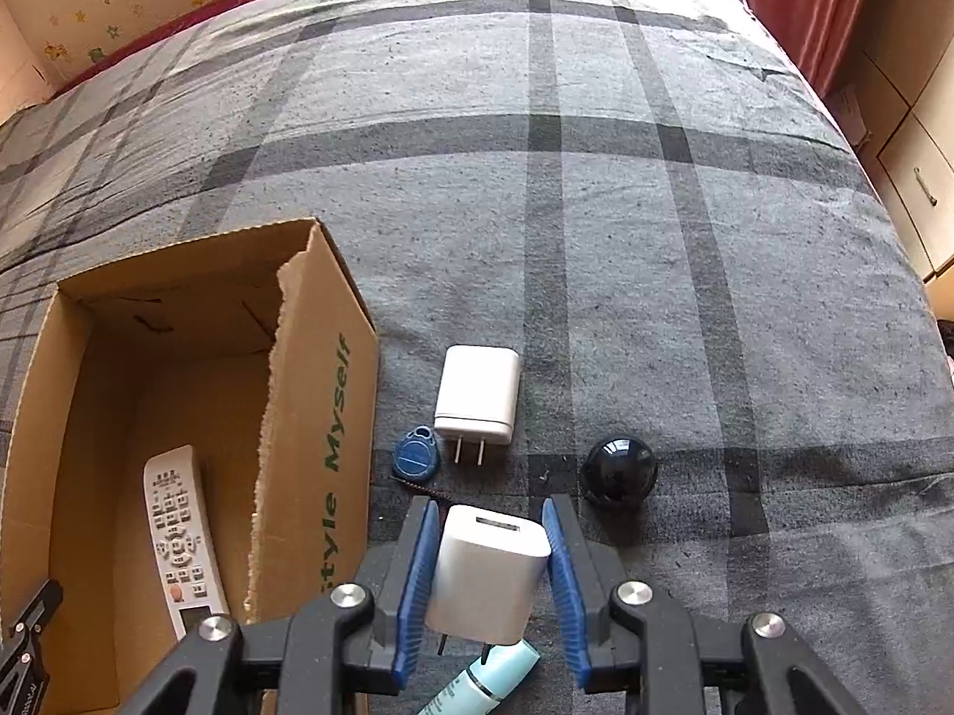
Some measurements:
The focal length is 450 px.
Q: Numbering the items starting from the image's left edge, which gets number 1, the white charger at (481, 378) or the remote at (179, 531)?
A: the remote
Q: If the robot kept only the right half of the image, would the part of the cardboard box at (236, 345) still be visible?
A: no
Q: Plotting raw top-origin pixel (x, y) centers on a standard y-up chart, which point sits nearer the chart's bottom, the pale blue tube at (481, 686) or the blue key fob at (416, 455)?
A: the blue key fob
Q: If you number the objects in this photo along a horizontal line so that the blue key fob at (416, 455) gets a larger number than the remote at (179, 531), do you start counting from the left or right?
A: left
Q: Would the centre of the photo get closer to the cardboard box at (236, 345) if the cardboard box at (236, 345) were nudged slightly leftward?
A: no
